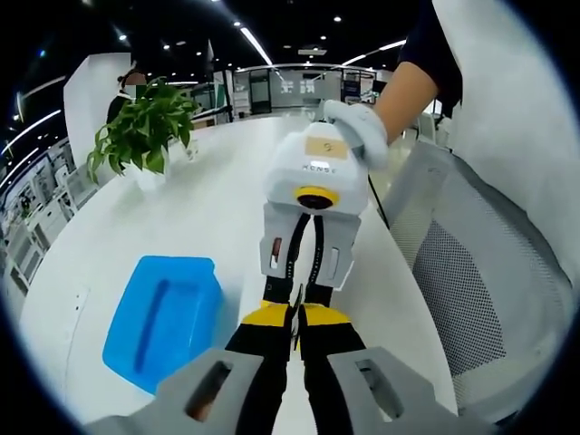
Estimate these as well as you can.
the spot at (375, 145) distance from lens (centimeters) ... 10.6
closer to viewer the spot at (234, 206) vs the spot at (282, 254) ... spot at (282, 254)
the spot at (380, 67) depth estimate (centimeters) ... 437.6
closest to lens, the spot at (364, 77) or the spot at (358, 140) ... spot at (358, 140)
depth to the spot at (346, 228) (centimeters) ... 15.7
the spot at (234, 206) to the spot at (380, 67) dist (centimeters) ... 701.9
